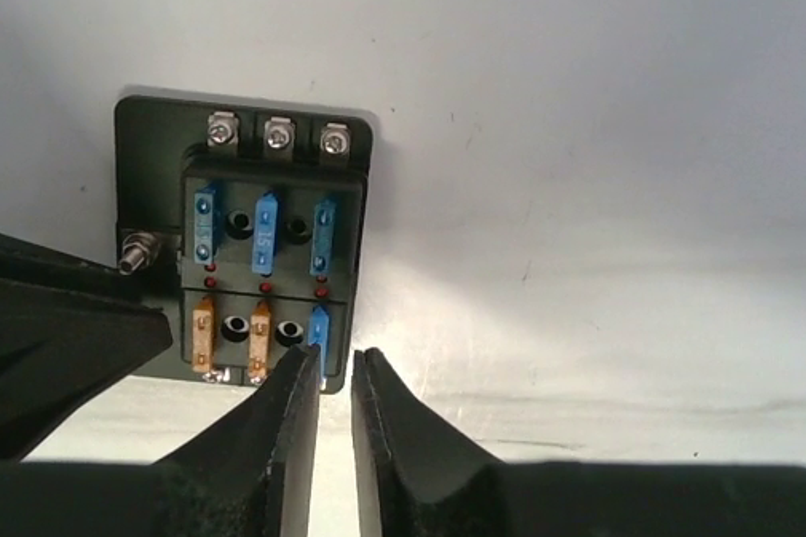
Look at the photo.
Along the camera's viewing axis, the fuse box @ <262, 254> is 16.8 centimetres out.
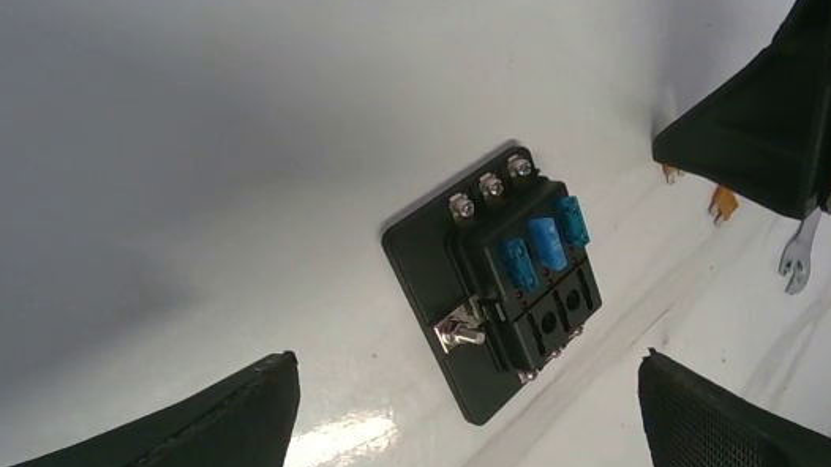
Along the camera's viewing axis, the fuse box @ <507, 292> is 21.6 centimetres out.
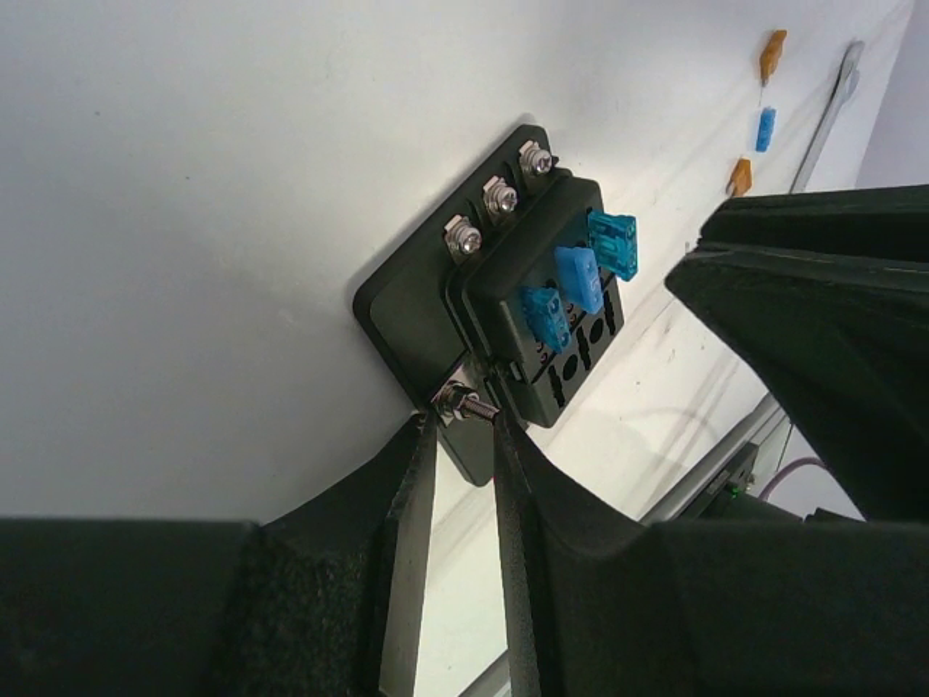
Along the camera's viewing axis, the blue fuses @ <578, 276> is 14.2 centimetres out.
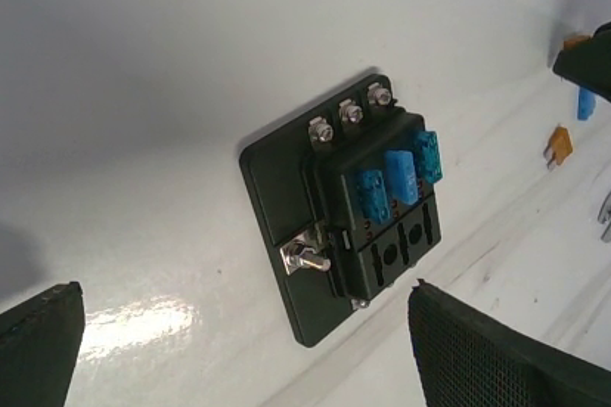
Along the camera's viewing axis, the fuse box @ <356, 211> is 19.9 centimetres out.
